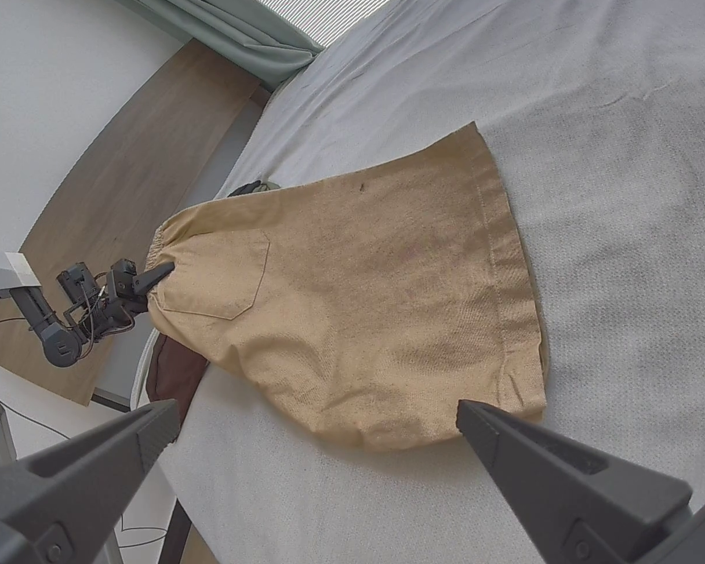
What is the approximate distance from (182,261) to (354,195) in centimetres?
24.0

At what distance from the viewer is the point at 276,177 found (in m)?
0.620

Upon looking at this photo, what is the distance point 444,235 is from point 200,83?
1.312 m

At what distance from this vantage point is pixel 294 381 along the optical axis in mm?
262

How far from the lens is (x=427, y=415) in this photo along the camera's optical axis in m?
0.177

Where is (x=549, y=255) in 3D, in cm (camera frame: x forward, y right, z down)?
(18.2, 13.1, -1.5)

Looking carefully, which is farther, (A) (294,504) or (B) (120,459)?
(A) (294,504)

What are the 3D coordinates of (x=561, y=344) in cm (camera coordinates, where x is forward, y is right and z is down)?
(15.8, 12.2, 3.7)

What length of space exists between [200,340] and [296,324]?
0.117 m

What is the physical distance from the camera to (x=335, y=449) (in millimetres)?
229

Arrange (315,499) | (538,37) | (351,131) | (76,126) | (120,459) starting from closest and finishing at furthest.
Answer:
1. (120,459)
2. (315,499)
3. (538,37)
4. (351,131)
5. (76,126)

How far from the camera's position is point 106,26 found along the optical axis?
74.3cm

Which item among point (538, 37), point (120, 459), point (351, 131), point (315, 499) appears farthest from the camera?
point (351, 131)

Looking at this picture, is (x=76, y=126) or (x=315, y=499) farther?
(x=76, y=126)

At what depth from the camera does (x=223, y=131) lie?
42.22 inches

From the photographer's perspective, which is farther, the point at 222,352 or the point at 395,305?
the point at 222,352

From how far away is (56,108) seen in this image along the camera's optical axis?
642 millimetres

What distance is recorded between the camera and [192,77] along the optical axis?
981 mm

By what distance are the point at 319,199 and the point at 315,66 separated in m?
0.960

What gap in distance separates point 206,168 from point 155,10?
0.759m

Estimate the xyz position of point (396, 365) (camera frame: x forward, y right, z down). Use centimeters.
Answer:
(21.7, 3.2, 6.1)

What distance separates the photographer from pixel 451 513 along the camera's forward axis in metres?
0.153

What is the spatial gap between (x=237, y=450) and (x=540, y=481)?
0.337m
